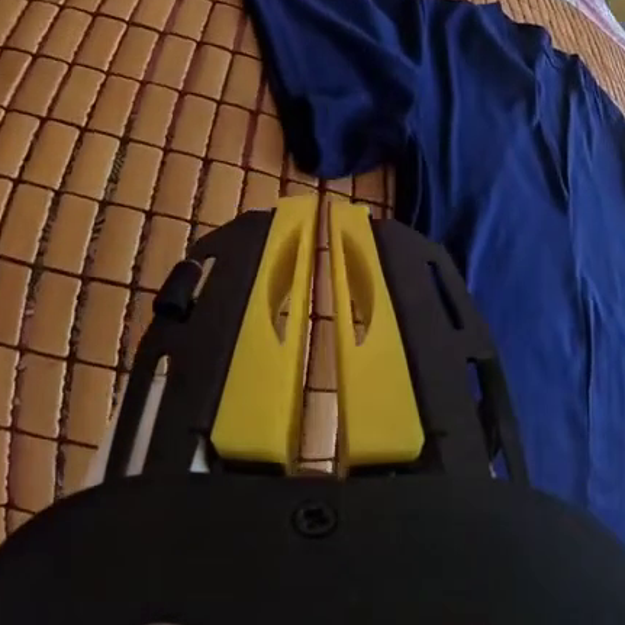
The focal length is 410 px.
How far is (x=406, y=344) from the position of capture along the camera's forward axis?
0.08 m

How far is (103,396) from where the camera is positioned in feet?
0.63

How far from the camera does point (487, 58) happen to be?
333mm

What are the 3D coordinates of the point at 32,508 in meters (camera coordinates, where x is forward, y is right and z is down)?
(0.170, -0.137, 0.106)

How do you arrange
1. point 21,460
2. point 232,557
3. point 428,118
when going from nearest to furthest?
point 232,557 < point 21,460 < point 428,118

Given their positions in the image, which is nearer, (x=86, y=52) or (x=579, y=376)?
(x=86, y=52)

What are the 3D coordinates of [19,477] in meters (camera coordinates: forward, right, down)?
(0.170, -0.142, 0.091)

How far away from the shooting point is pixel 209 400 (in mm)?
74

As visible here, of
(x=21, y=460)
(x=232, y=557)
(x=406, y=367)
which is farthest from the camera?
(x=21, y=460)

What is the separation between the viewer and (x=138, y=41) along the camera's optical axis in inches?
8.10

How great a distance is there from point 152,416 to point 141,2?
0.898 feet

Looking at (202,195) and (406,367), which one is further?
(202,195)

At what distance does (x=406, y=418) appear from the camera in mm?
72

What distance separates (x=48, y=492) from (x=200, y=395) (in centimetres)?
16.8

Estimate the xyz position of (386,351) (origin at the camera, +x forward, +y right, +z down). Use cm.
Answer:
(8.1, 1.4, 0.8)

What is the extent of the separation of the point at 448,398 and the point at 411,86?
0.918ft

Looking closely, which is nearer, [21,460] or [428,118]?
[21,460]

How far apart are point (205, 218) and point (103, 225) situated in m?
0.06

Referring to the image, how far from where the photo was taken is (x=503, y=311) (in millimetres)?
309

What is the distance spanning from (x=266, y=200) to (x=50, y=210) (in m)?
0.12

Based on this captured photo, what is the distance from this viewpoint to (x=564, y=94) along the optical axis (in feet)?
1.29

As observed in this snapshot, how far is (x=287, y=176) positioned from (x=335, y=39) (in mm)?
124

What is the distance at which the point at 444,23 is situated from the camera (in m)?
0.31
